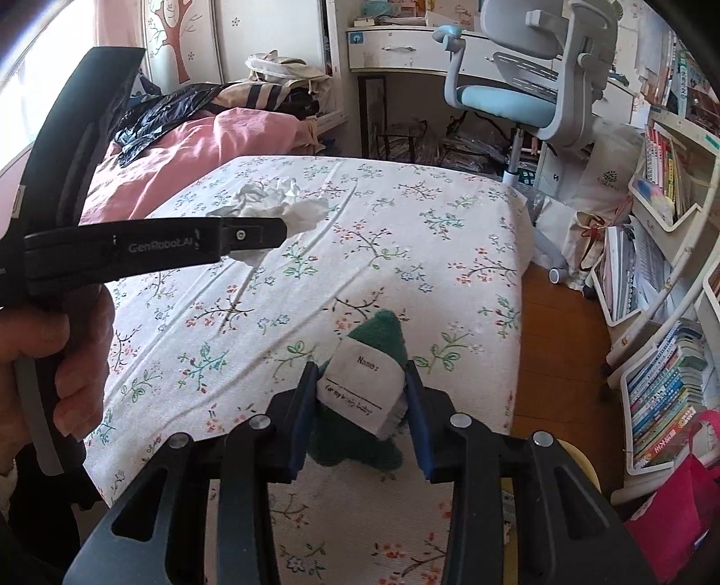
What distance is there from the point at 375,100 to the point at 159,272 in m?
1.405

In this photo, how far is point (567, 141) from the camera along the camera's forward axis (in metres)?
0.392

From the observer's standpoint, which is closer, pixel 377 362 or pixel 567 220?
pixel 377 362

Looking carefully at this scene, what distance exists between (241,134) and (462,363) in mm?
640

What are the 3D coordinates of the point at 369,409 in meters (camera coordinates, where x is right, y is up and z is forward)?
(0.004, -0.041, 0.100)

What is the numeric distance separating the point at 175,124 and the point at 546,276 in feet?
4.107

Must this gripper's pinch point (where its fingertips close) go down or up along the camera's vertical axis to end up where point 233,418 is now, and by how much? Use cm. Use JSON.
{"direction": "down", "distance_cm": 2.9}

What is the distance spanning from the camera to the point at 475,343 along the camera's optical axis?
0.160m

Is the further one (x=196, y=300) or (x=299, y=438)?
(x=196, y=300)

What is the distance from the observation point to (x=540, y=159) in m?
0.891

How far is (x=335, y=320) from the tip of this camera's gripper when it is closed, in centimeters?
6.1

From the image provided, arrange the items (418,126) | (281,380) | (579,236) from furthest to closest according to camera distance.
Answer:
1. (418,126)
2. (579,236)
3. (281,380)

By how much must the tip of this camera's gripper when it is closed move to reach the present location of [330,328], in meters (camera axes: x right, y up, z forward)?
(-0.020, 0.020, 0.049)

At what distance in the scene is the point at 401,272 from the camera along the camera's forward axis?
210 mm

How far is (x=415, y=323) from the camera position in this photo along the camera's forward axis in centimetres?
17.5

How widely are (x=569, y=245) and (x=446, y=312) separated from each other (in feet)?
2.661

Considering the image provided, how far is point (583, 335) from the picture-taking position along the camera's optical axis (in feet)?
2.052

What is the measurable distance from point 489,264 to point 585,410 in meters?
0.609

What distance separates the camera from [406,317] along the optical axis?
18.0cm

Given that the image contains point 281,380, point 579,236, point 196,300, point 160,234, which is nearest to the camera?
point 160,234

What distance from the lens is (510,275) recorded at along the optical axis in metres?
0.198

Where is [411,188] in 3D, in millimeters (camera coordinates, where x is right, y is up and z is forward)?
(62, 136, 308)

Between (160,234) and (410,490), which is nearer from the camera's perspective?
(160,234)

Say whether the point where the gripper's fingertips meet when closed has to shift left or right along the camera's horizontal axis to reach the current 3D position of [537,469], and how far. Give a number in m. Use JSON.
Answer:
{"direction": "right", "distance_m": 0.046}

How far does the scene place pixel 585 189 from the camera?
1.846 ft

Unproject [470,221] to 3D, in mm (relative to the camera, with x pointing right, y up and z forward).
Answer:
(111, 81, 255)

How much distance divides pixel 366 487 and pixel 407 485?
0.75 inches
